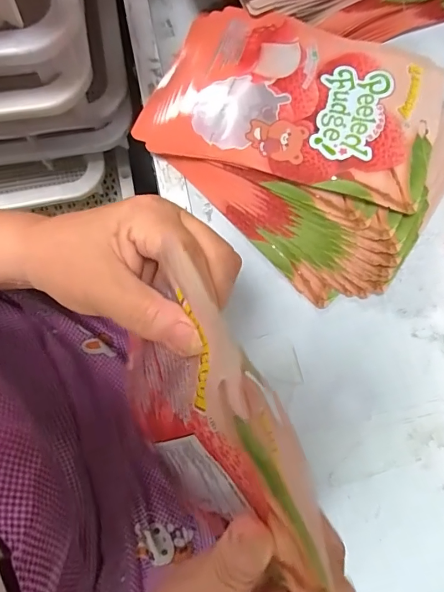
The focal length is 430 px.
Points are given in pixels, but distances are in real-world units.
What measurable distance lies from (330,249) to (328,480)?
191 millimetres

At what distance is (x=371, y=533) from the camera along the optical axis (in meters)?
0.352

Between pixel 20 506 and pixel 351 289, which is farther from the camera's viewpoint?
pixel 351 289

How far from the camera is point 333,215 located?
361 mm

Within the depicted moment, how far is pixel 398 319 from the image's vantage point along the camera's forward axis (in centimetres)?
38.7

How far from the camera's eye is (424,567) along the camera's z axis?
1.142 feet

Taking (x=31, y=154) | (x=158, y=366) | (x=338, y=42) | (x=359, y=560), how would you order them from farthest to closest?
1. (x=31, y=154)
2. (x=338, y=42)
3. (x=359, y=560)
4. (x=158, y=366)

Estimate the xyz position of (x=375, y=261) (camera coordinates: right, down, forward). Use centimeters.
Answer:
(13.0, -3.0, 36.5)

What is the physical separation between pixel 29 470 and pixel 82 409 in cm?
13.2

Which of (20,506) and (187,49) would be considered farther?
(187,49)

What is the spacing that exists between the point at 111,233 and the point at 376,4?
0.388m

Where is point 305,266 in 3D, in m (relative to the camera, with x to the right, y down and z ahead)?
(0.074, -0.026, 0.380)

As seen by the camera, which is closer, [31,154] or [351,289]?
[351,289]

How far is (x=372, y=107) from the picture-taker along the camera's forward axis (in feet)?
1.204

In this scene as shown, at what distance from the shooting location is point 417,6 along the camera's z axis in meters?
0.430

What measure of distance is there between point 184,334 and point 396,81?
31.7cm

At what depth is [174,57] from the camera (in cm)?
41.4

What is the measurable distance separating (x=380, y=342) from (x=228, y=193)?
0.188 meters

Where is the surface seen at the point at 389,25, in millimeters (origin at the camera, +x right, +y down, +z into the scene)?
(171, -276, 429)

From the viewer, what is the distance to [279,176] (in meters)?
0.362

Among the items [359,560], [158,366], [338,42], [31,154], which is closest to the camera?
[158,366]

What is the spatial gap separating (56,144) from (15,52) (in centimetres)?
19.3

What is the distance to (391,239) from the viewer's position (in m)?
0.353
